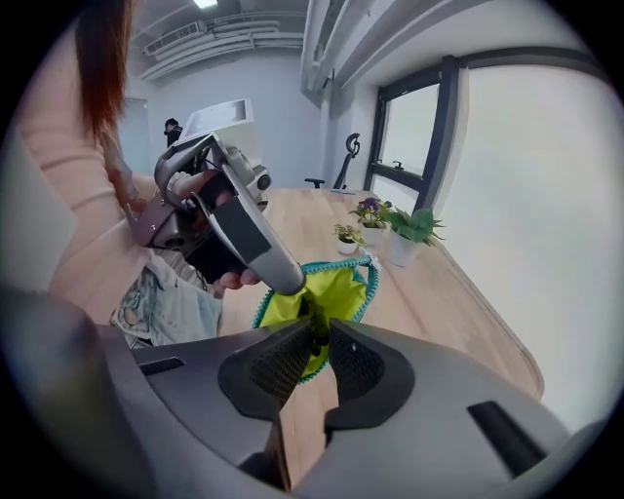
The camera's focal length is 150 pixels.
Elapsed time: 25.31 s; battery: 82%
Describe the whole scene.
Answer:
A person in a pink top holds a gripper device over a light wooden table, where a bright yellow-green pouch with a teal edge lies open. Three small potted plants stand on the table near large windows on the right. The room has white walls, exposed pipes along the ceiling, and another person in the background.
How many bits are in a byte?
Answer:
Eight bits
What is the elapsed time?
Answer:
25.31 s
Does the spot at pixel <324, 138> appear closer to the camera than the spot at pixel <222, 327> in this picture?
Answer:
No
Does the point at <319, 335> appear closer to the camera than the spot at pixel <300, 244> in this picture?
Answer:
Yes
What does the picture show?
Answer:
A gripper reaches toward an open yellow-green pouch with teal trim on a wooden table, while a person beside it holds another gripper device.
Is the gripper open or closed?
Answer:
The gripper is slightly open.
